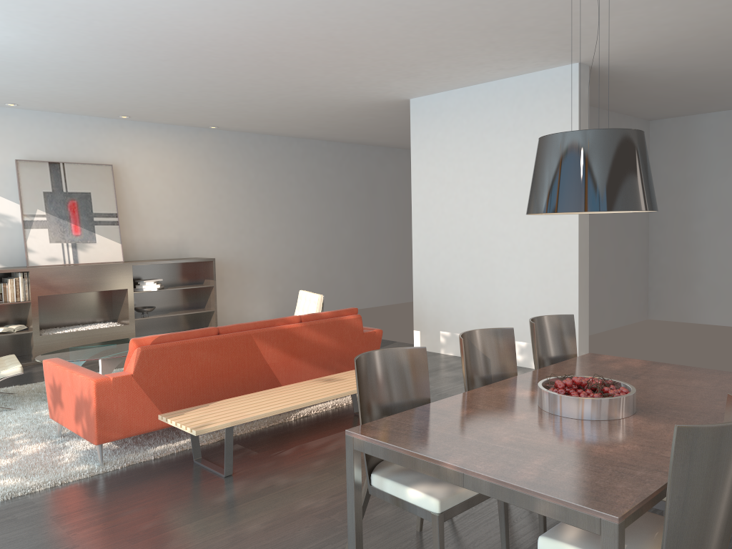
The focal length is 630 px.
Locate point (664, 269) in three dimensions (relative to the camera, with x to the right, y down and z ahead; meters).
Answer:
(4.69, 0.00, 9.95)

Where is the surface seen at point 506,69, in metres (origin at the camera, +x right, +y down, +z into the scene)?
(1.44, -2.04, 6.50)

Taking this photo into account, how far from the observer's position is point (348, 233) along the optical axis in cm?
1195

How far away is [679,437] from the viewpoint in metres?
1.84

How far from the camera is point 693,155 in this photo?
955cm

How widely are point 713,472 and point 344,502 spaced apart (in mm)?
2219

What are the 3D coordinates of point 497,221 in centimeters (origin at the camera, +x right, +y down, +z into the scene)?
(146, -53, 708)

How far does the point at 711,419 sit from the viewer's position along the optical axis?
2689 mm

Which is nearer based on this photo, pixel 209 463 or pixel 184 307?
pixel 209 463

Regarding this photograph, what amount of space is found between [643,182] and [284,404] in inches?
108

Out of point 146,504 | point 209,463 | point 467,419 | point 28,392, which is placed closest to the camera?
point 467,419

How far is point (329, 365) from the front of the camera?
17.7 ft

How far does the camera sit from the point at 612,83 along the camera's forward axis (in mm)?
7278

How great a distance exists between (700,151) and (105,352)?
8.62 meters

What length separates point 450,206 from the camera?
7.54m

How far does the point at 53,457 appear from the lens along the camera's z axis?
4.32 m

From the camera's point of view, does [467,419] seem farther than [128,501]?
No

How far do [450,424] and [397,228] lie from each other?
33.8 ft

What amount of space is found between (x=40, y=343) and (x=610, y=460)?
7.20 m

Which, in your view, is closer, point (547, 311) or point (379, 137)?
point (547, 311)

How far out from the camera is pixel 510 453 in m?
2.34

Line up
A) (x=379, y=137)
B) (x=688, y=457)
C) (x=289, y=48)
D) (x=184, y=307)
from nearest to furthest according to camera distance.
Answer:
1. (x=688, y=457)
2. (x=289, y=48)
3. (x=184, y=307)
4. (x=379, y=137)

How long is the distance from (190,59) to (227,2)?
1.59 m
